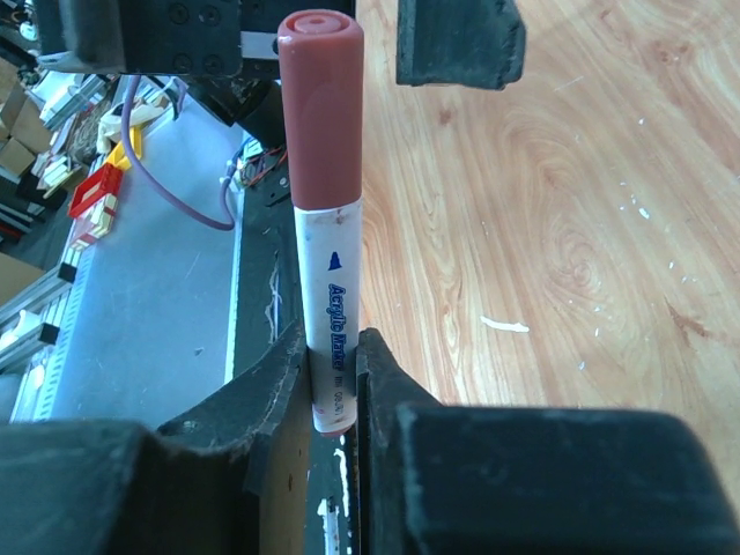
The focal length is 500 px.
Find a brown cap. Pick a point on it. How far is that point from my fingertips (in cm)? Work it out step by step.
Where the fingertips would meet: at (335, 334), depth ≈ 14.9 cm
Brown cap: at (322, 37), depth ≈ 6.6 cm
Forward = object depth - fingertip depth = 6.6 - 14.9 = -8.3 cm
Right of the fingertips ≈ 0.1 cm
Down from the fingertips ≈ -5.0 cm
Straight-line distance = √(forward² + right² + down²) = √((-8.3)² + 0.1² + (-5.0)²) = 9.7 cm
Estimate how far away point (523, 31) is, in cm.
11.8
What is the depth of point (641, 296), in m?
0.276
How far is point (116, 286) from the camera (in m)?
0.681
